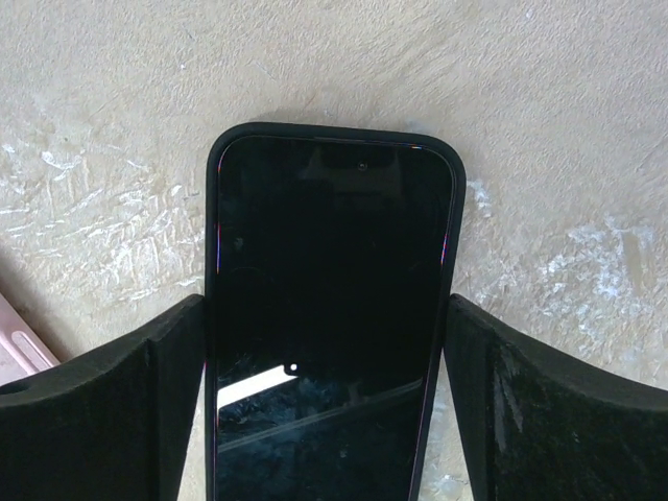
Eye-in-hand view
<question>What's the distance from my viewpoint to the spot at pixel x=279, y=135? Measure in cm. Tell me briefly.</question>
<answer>The spot at pixel x=279, y=135 appears at a camera distance of 12.8cm.</answer>
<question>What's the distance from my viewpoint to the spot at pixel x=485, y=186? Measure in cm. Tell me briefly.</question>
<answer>The spot at pixel x=485, y=186 appears at a camera distance of 14.2cm.</answer>
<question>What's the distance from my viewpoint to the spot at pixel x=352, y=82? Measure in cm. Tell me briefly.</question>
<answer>The spot at pixel x=352, y=82 appears at a camera distance of 13.5cm.</answer>
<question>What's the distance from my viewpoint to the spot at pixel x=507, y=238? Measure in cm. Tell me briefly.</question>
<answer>The spot at pixel x=507, y=238 appears at a camera distance of 14.7cm.</answer>
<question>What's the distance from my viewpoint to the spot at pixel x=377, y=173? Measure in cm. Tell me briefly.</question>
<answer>The spot at pixel x=377, y=173 appears at a camera distance of 13.1cm.</answer>
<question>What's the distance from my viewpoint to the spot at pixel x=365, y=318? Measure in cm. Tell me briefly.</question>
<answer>The spot at pixel x=365, y=318 appears at a camera distance of 14.3cm.</answer>
